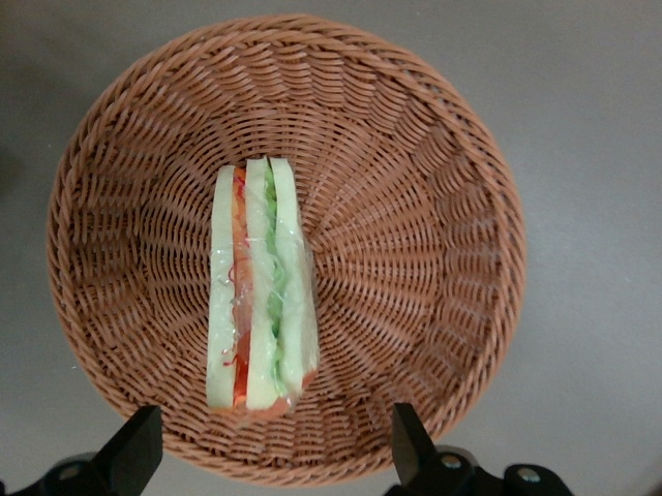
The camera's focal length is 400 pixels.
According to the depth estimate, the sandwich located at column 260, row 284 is 20.2 centimeters from the camera.
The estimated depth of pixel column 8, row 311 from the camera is 31.8 centimeters.
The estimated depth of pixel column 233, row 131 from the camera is 26.8 centimeters.
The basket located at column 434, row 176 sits 26.1 centimeters from the camera.
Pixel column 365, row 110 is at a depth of 25.3 centimeters.
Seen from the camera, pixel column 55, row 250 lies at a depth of 24.8 centimeters.
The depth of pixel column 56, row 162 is 29.3 centimeters.
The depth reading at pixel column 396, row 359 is 29.5 centimeters.
